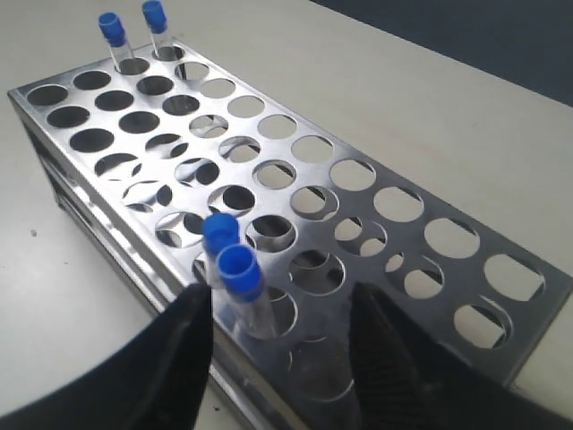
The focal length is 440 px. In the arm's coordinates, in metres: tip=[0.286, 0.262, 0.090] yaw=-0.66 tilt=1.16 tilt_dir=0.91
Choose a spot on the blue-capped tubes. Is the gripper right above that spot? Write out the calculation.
Blue-capped tubes: at (240, 271)
Where the gripper would land: (280, 361)
Offset right in the image ≈ -0.013 m
Offset up in the image ≈ 0.013 m
Image right, in the arm's axes = (cos(yaw), sin(yaw)) = (cos(-0.66), sin(-0.66)) = (0.790, -0.613)
Image up, in the arm's axes = (-sin(yaw), cos(yaw)) = (0.613, 0.790)
Move = offset right × image right + offset up × image up = -0.013 × (0.790, -0.613) + 0.013 × (0.613, 0.790) = (-0.002, 0.018) m
Goal = tip + move = (0.286, 0.262) + (-0.002, 0.018) = (0.284, 0.280) m
Distance to move = √((-0.002)² + 0.018²) = 0.018 m
Lined up (within 0.02 m)? 0.018 < 0.02, so yes
